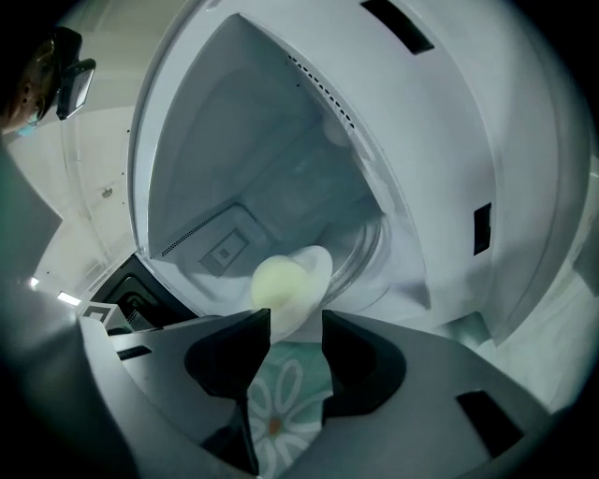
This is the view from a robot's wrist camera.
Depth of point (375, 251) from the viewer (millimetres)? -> 134 mm, roughly.
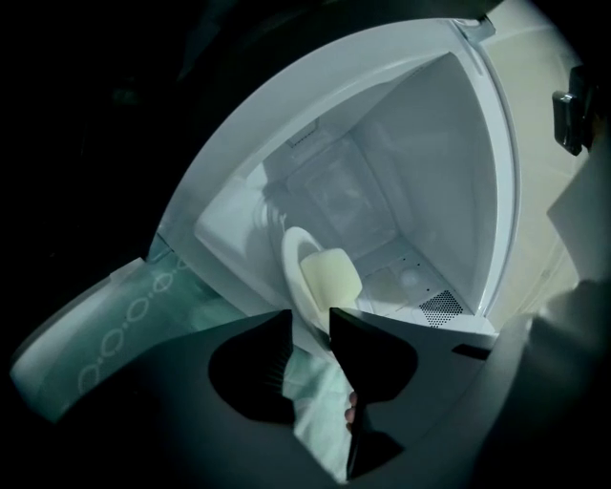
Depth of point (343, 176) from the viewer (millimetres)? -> 294 mm, roughly.
